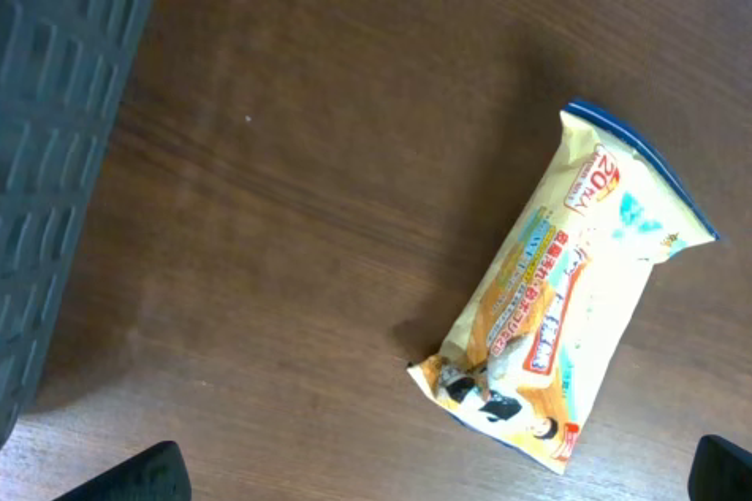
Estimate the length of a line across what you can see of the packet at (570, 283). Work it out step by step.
Real size ≈ 19.6 cm
Edge pixels: (478, 428), (654, 151)
Size in pixels = sqrt((654 - 478)^2 + (428 - 151)^2) = 328 px
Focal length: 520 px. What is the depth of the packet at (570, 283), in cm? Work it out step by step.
Depth = focal length * real size / size in pixels = 520 * 19.6 / 328 = 31.1 cm
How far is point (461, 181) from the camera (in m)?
0.331
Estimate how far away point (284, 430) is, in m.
0.337
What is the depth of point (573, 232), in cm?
29.8
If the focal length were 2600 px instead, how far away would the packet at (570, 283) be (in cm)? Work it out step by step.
Depth = focal length * real size / size in pixels = 2600 * 19.6 / 328 = 155.4 cm
